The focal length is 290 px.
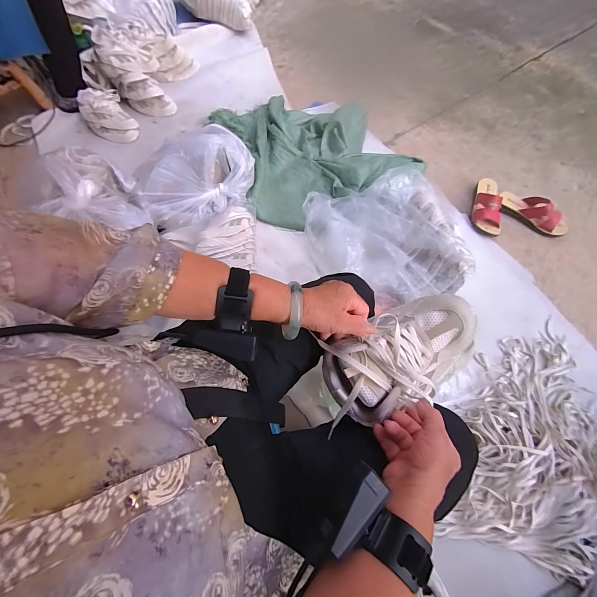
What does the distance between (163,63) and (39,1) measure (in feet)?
1.382

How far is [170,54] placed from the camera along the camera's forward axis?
1218 mm

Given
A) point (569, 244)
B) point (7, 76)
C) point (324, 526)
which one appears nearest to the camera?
point (324, 526)

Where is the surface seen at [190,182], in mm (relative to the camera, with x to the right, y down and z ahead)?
(-295, -317, 797)

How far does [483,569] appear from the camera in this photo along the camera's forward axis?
632 mm

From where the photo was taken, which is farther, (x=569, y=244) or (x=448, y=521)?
(x=569, y=244)

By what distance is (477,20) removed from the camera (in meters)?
1.507

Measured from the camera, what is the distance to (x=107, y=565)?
14.4cm

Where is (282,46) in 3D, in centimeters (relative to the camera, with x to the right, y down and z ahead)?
(-7.8, -120.0, 138.2)

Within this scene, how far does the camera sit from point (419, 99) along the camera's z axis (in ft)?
4.156

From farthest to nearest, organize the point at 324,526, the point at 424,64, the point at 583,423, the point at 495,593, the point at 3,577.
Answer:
the point at 424,64
the point at 583,423
the point at 495,593
the point at 324,526
the point at 3,577

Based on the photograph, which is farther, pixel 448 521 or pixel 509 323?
pixel 509 323

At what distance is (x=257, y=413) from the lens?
1.123 feet

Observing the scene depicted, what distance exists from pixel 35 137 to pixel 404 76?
161.7cm

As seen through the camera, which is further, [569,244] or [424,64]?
[424,64]

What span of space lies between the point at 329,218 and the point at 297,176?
37.6cm

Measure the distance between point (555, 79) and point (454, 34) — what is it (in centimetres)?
53.5

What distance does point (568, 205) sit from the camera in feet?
3.330

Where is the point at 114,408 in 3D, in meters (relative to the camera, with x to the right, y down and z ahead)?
(-0.107, 0.064, 0.169)

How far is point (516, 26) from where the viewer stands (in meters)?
1.514

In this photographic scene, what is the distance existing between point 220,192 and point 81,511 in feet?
2.746

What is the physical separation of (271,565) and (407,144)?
1.306 metres

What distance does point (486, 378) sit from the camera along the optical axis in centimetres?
77.6
